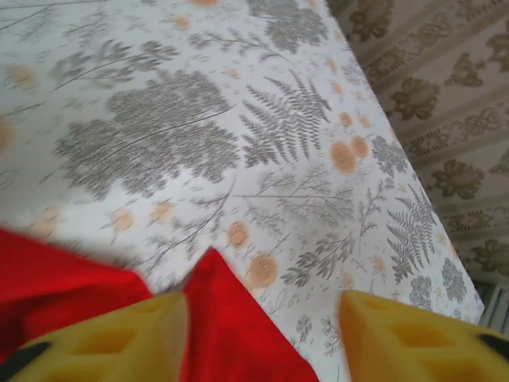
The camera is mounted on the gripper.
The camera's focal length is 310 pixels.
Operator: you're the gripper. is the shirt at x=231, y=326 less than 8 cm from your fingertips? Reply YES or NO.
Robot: NO
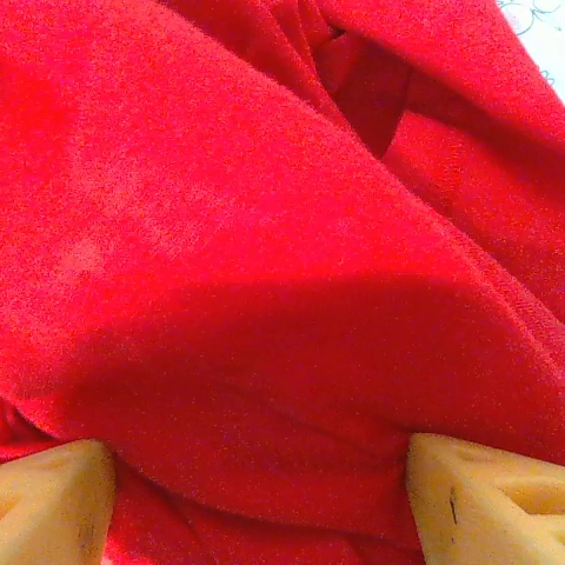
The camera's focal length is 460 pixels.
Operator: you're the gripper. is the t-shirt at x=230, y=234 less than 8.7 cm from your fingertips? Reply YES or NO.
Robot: YES
